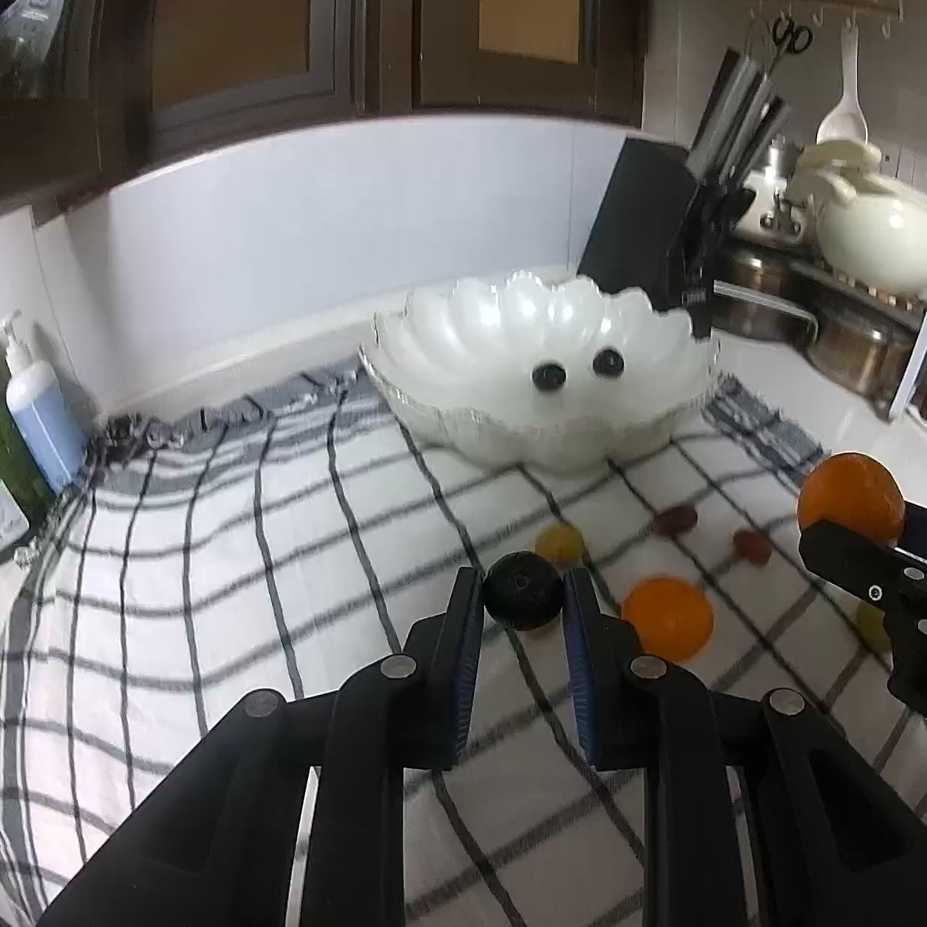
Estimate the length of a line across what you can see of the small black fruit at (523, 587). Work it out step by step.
Real size ~ 2.2 cm
Endpoints: (523, 551), (523, 630)
Size in pixels = 630 - 551 = 79 px
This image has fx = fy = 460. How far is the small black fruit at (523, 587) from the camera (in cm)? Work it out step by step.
Depth = focal length * real size / size in pixels = 460 * 2.2 / 79 = 12.8 cm
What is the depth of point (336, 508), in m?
0.292
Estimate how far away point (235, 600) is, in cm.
22.9
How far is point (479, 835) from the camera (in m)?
0.145
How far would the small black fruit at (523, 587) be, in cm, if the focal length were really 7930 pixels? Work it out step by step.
Depth = focal length * real size / size in pixels = 7930 * 2.2 / 79 = 220.8 cm
